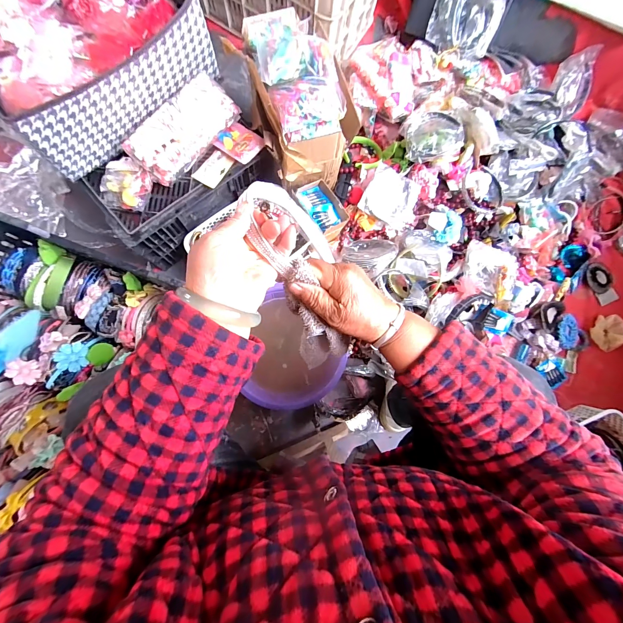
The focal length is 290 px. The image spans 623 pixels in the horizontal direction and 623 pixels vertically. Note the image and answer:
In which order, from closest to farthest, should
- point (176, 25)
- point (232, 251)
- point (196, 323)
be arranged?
point (196, 323)
point (232, 251)
point (176, 25)

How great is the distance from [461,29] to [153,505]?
133.7 centimetres

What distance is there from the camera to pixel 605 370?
856 mm

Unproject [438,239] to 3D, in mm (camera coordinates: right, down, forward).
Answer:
(360, -205, 815)

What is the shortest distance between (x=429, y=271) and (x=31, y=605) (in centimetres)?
80.7

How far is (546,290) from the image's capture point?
2.627ft

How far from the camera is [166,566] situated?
190mm

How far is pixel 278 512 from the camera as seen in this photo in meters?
0.228

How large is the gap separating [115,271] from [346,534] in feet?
2.337

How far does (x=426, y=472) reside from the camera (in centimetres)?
27.5

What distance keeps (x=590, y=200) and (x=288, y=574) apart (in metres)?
1.282

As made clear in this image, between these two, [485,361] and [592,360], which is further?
[592,360]

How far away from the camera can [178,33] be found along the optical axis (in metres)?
0.511

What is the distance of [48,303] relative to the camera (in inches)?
24.12

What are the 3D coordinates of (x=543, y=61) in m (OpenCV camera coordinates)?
(0.796, -0.858, 0.988)

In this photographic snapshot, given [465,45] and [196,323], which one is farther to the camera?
[465,45]

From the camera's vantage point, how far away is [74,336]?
621mm

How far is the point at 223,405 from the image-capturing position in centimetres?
25.1

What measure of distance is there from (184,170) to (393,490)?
0.690m

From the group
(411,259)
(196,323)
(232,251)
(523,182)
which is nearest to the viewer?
(196,323)

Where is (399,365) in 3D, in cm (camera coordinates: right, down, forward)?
(8.9, 5.4, 29.0)

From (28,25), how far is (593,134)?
4.953 feet
